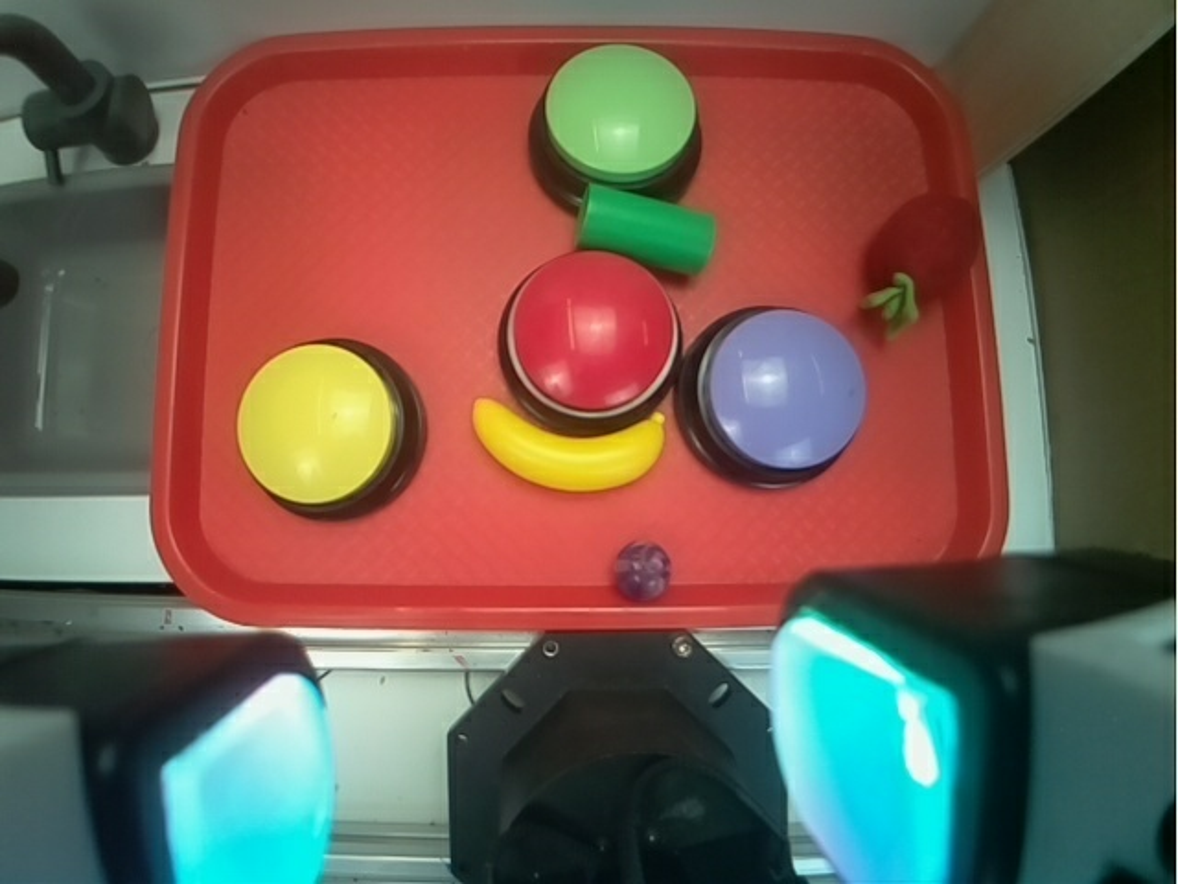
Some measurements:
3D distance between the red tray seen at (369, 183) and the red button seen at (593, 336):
14.4 cm
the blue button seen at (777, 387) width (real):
7.4 cm
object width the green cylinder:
2.7 cm
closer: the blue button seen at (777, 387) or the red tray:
the blue button
